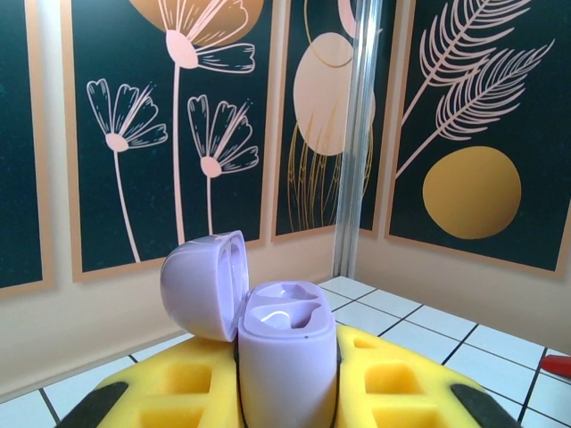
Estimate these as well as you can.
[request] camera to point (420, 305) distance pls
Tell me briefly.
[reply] Roughly 69.0cm.
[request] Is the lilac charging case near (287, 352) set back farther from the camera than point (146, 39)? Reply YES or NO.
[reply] NO.
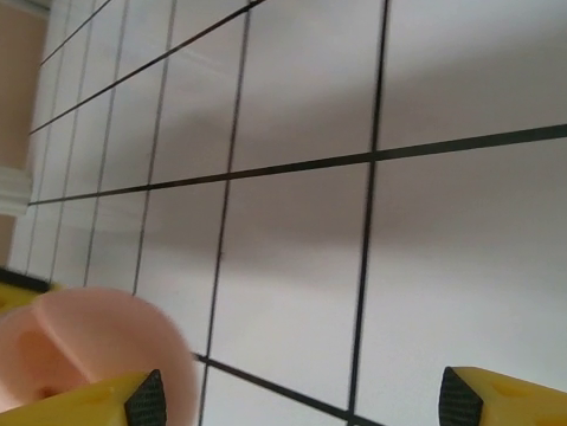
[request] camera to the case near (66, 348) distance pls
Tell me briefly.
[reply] Roughly 10.0cm.
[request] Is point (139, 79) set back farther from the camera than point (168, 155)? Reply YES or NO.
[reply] YES.
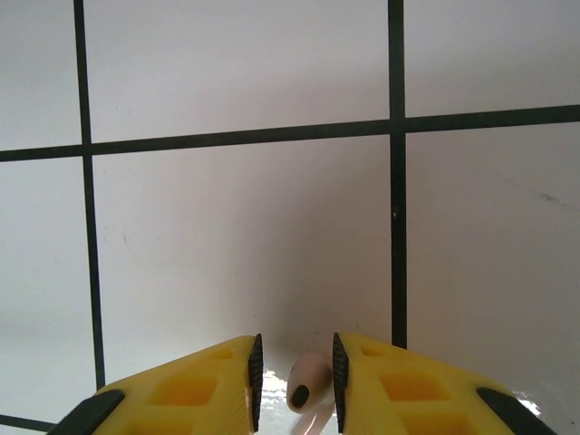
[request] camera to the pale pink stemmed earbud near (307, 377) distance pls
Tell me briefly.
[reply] Roughly 10.3cm.
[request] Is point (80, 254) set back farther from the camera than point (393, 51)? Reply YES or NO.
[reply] YES.
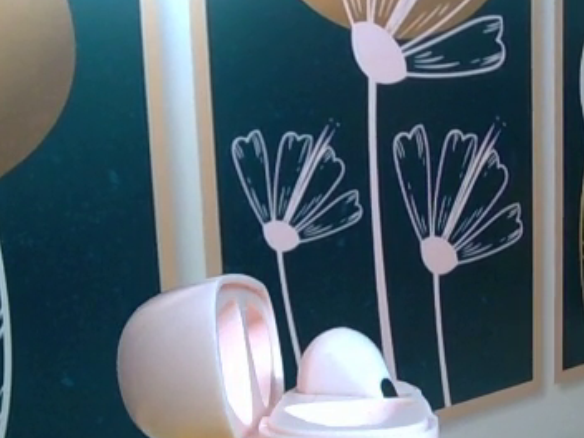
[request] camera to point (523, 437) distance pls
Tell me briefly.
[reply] Roughly 60.4cm.
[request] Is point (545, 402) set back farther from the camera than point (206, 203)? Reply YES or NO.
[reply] YES.
